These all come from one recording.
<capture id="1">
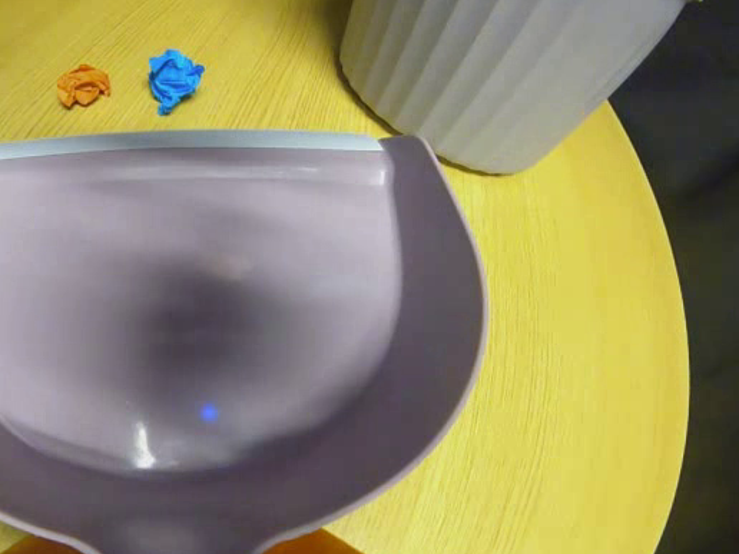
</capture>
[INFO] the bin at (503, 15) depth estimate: 19 centimeters
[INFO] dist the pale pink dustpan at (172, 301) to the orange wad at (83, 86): 20 centimeters
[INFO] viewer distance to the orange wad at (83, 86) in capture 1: 23 centimeters
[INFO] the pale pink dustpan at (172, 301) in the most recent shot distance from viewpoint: 15 centimeters
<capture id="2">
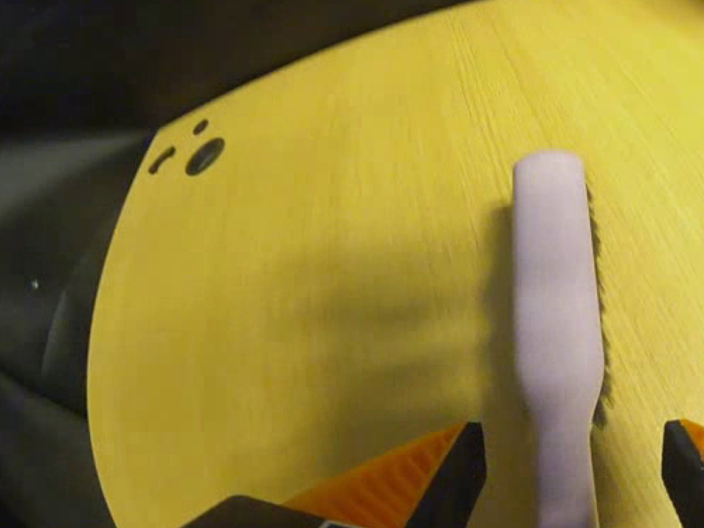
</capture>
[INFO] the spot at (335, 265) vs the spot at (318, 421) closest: the spot at (318, 421)
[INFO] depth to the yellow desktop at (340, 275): 27 centimeters
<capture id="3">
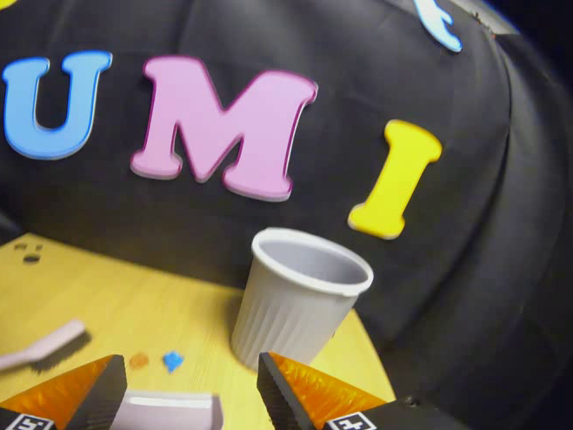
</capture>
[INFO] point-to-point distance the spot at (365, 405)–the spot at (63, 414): 11 centimeters
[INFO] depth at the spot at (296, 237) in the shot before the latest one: 30 centimeters
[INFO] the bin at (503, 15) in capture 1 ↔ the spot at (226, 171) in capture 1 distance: 17 centimeters
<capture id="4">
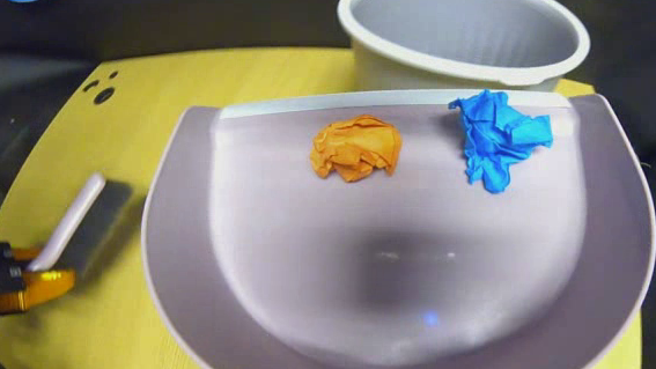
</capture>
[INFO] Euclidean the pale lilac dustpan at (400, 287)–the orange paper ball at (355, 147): 7 centimeters
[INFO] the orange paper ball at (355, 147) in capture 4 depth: 17 centimeters
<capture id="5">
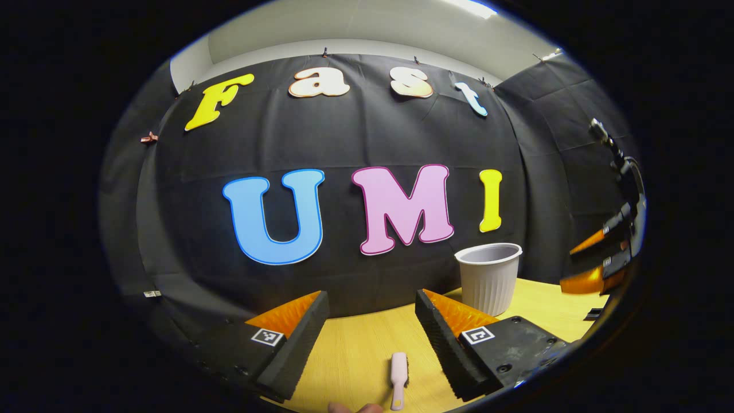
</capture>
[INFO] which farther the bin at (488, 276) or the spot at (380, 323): the spot at (380, 323)
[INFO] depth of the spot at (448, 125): 64 centimeters
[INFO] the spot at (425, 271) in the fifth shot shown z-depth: 60 centimeters
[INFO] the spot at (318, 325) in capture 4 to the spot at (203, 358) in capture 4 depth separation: 4 centimeters
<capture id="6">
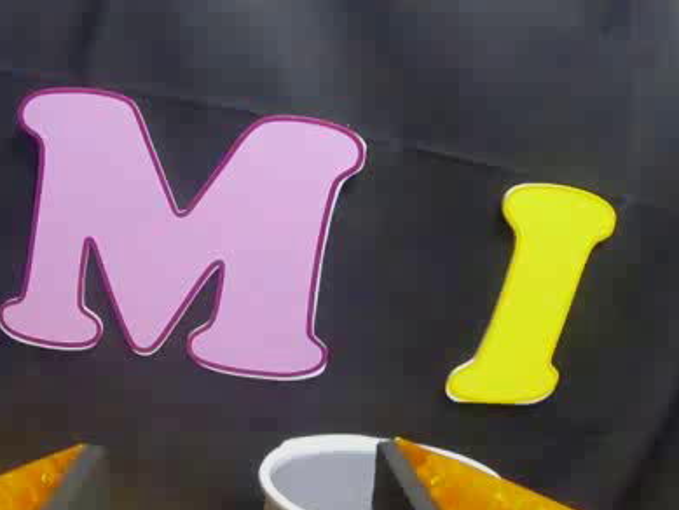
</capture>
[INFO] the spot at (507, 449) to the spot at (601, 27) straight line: 53 centimeters
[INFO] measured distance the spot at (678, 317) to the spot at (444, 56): 46 centimeters
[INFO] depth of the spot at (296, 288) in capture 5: 50 centimeters
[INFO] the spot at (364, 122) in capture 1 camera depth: 31 centimeters
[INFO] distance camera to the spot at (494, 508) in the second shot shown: 17 centimeters
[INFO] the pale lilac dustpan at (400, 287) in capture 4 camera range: 15 centimeters
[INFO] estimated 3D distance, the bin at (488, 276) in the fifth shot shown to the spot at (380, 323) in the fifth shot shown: 39 centimeters
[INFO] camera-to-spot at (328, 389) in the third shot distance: 10 centimeters
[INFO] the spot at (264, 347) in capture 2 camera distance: 28 centimeters
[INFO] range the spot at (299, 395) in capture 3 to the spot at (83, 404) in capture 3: 9 centimeters
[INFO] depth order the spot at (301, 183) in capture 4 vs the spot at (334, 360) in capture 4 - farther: the spot at (301, 183) in capture 4
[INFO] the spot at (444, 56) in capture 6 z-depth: 47 centimeters
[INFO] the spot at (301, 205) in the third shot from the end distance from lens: 18 centimeters
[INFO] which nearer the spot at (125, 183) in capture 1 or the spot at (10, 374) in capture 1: the spot at (10, 374) in capture 1
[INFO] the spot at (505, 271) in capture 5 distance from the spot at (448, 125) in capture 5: 65 centimeters
